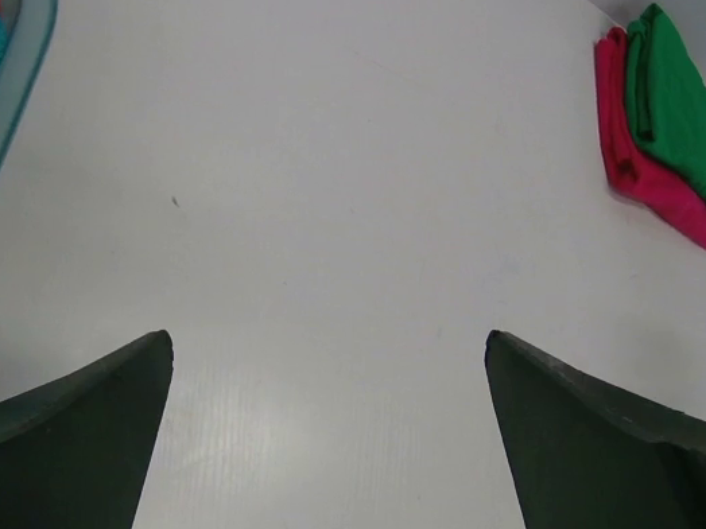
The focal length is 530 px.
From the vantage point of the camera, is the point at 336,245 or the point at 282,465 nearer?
the point at 282,465

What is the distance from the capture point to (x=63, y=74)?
30.5 centimetres

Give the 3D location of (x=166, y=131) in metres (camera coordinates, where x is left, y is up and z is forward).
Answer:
(0.120, 0.085, 0.333)

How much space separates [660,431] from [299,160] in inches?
13.19

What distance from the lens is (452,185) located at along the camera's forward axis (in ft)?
1.53

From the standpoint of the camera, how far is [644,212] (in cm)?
65.1

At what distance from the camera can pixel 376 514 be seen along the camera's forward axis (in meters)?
0.35

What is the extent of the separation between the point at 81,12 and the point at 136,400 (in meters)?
0.30

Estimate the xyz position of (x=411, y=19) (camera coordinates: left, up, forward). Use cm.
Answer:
(-5.3, 22.2, 48.1)

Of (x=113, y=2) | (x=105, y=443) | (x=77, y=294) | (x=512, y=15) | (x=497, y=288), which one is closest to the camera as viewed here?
(x=105, y=443)

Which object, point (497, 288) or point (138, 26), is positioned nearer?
point (138, 26)

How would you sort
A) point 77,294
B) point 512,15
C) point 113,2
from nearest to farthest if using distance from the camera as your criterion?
point 77,294 → point 113,2 → point 512,15

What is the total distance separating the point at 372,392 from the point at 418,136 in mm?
223

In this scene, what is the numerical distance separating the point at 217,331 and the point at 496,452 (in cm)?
25.6

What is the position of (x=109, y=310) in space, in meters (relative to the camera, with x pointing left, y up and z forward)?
(0.139, -0.026, 0.289)

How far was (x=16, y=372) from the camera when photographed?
25.7 centimetres

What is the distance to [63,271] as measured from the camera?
11.04 inches

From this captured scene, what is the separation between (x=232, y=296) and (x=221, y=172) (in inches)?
3.31

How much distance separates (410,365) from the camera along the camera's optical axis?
0.40 m

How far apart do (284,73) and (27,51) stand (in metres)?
0.20

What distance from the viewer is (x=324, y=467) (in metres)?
0.34

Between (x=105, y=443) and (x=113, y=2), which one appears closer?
(x=105, y=443)

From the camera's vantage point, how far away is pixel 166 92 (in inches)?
13.34
